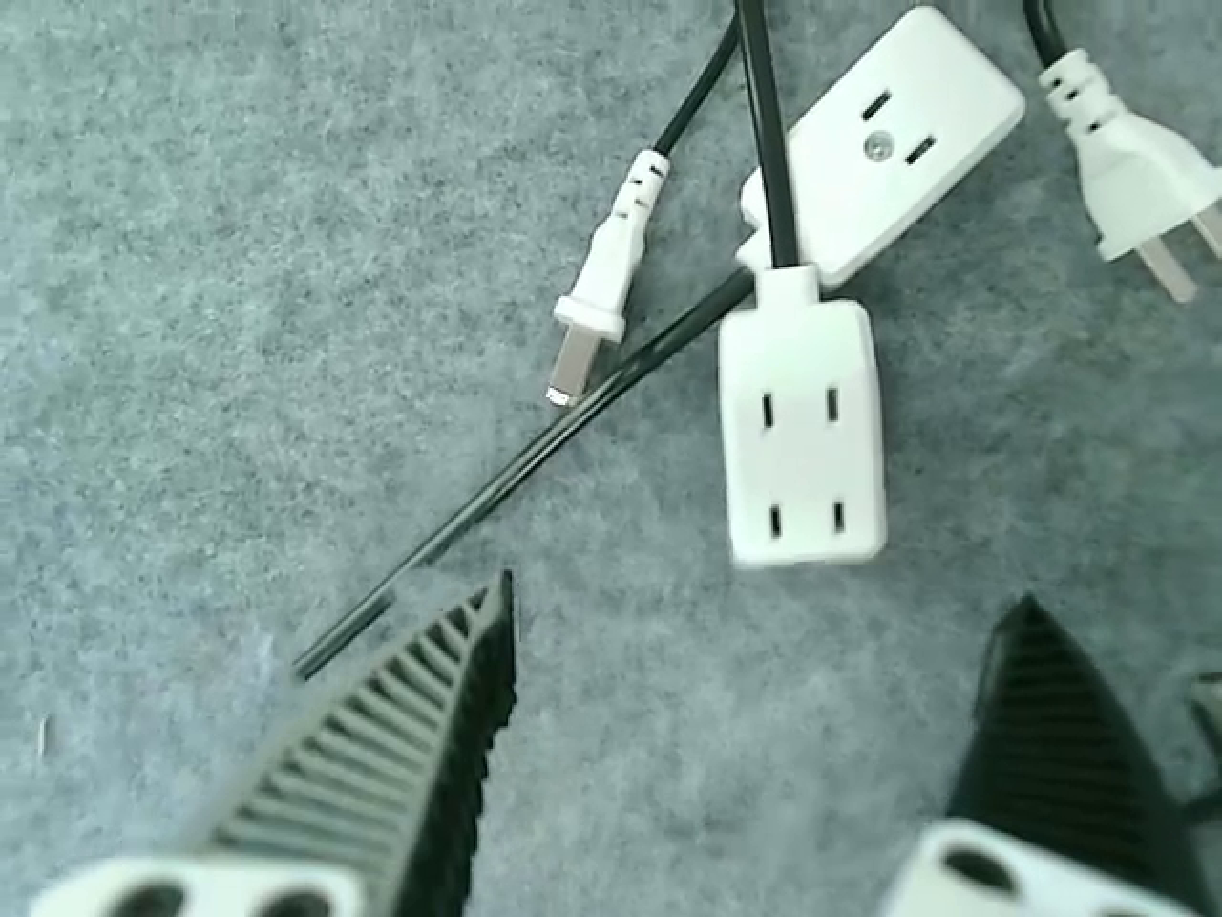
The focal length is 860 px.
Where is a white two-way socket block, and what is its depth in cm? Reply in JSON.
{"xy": [802, 449], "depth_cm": 16.2}
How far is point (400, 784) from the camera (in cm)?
8.6
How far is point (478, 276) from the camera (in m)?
0.19
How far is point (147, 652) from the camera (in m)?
0.20
